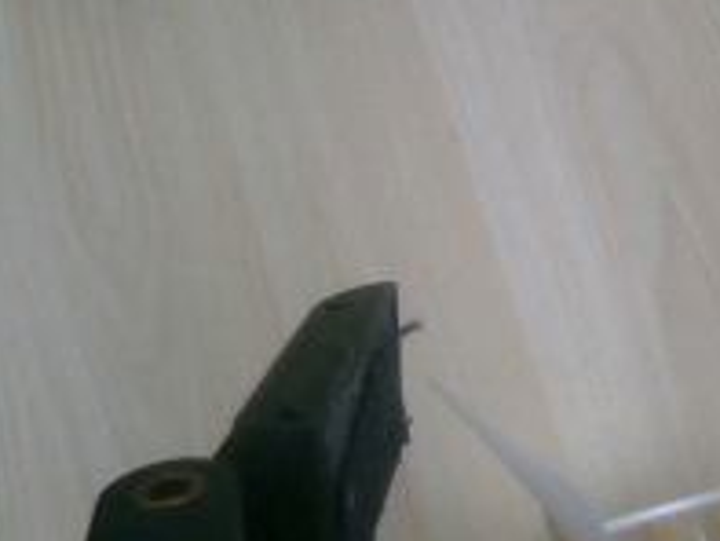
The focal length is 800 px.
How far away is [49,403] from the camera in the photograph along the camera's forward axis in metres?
0.291

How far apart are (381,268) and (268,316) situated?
0.043 meters

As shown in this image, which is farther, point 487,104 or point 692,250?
point 487,104

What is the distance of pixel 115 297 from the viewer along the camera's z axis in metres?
0.299

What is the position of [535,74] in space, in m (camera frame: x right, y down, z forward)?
(0.070, -0.078, 0.310)

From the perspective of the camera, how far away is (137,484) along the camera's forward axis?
71mm

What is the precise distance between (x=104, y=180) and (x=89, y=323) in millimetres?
53

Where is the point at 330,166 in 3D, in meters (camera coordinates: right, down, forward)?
(-0.009, -0.039, 0.306)

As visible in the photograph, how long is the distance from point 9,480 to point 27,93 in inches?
5.54

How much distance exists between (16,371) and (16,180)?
6.9 cm

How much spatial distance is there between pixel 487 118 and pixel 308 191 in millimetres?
74

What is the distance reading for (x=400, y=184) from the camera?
302 millimetres

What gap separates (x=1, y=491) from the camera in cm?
28.4

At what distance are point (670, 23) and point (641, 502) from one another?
0.192 meters

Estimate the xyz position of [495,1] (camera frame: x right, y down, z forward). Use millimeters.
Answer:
(55, -109, 320)

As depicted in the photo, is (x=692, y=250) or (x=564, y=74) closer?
(x=692, y=250)

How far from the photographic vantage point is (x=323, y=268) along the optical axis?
295mm

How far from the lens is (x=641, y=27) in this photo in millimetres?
312

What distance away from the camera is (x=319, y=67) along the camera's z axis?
31.8 centimetres

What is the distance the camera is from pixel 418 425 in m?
0.277

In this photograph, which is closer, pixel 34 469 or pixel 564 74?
pixel 34 469
